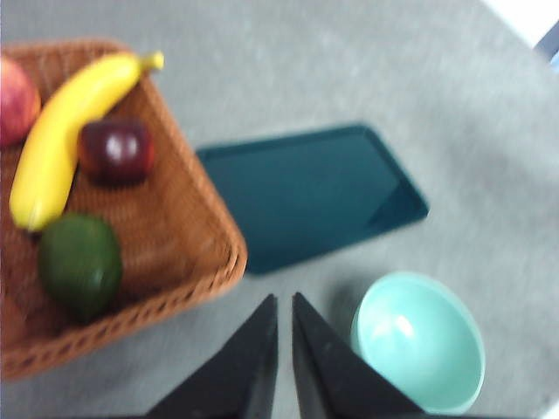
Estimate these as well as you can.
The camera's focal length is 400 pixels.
If the teal bowl near x=419, y=341 gets towed away from the middle of the image, which side goes first, left or right?
Right.
On a round trip from its current spot to the avocado near x=79, y=263 and back, does the gripper's outbound leg head left in the camera view?
Yes.
Which side of the photo, top or bottom, should a crop start from so that the avocado near x=79, y=263 disappears before the banana near x=61, y=131?
Bottom.
Poking the avocado near x=79, y=263 so it moves away from the image's vertical centre line: left or right side?
Right.
